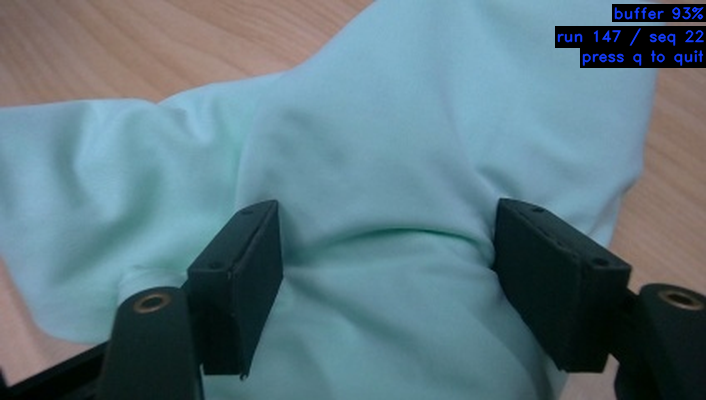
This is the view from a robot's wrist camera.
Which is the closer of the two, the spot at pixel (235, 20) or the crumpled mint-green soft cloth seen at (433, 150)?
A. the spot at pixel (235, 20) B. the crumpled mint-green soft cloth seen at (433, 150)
B. the crumpled mint-green soft cloth seen at (433, 150)
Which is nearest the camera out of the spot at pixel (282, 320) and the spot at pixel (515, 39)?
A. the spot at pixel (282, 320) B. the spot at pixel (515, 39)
A. the spot at pixel (282, 320)
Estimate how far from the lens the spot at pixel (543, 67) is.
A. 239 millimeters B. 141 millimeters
B. 141 millimeters
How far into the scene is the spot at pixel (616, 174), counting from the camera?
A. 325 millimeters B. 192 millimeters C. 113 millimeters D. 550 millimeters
C. 113 millimeters
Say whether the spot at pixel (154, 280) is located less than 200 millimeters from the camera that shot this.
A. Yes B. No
A. Yes
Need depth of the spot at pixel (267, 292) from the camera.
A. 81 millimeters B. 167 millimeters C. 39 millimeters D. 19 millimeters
A. 81 millimeters
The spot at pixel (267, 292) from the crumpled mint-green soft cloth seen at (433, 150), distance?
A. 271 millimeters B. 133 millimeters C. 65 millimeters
C. 65 millimeters
